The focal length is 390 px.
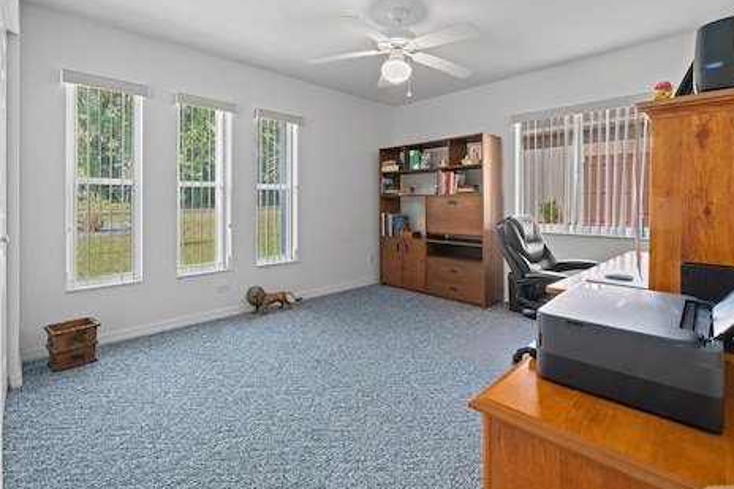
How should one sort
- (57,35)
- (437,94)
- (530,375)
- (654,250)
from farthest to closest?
(437,94) > (57,35) > (654,250) > (530,375)

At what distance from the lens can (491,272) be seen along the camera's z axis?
427 centimetres

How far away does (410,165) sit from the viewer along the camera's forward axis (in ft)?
16.6

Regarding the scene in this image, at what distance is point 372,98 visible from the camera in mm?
5116

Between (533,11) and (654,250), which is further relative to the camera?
(533,11)

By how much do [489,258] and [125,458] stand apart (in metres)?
3.46

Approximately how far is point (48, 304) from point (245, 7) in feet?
8.78

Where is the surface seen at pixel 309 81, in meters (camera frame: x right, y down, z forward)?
(-0.65, -1.93, 4.48)

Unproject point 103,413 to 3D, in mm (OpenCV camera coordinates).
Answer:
(-1429, 915, 2361)

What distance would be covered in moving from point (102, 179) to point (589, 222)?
4.43m

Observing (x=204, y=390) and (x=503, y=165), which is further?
(x=503, y=165)

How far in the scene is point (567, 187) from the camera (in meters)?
3.82

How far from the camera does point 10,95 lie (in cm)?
262

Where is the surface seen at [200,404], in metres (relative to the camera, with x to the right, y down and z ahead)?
(-0.94, 0.90, 2.41)

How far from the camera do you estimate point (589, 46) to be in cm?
320

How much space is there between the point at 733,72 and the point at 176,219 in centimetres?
395

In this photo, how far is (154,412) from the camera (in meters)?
2.35

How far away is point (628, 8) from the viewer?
2519mm

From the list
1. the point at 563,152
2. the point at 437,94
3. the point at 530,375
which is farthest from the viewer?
the point at 437,94

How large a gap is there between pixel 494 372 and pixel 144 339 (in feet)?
9.40

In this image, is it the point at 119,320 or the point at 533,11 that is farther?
the point at 119,320

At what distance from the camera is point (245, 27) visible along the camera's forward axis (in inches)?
122

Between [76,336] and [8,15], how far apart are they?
2063 millimetres
